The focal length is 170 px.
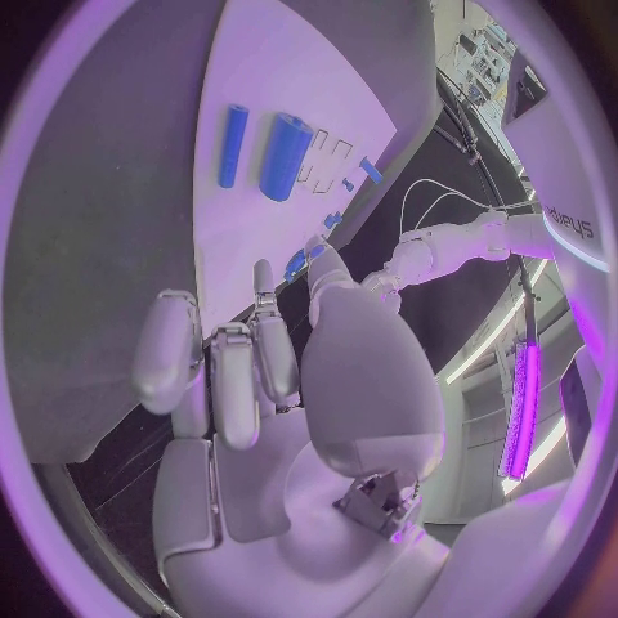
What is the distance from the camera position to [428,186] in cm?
54.8

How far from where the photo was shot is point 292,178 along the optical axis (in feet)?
0.443

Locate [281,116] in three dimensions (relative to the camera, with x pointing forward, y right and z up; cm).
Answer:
(10.2, -1.6, 11.9)

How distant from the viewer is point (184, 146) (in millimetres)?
79

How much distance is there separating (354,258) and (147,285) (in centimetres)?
88.8

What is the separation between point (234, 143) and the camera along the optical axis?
9.0cm

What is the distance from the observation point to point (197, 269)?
17.3 centimetres

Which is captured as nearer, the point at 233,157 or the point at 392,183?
the point at 233,157

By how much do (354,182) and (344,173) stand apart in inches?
2.95

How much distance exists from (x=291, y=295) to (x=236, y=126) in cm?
101.2

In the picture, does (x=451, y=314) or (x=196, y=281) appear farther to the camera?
(x=451, y=314)

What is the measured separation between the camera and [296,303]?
3.579 feet

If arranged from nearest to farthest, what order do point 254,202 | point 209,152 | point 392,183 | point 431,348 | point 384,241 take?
point 209,152
point 254,202
point 392,183
point 384,241
point 431,348

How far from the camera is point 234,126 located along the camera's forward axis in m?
0.081

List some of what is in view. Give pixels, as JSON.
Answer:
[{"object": "white plate", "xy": [258, 256]}]

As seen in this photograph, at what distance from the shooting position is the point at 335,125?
15.6cm

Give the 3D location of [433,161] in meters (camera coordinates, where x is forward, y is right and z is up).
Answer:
(0.499, 0.545, 0.492)

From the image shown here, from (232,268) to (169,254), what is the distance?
0.102 meters
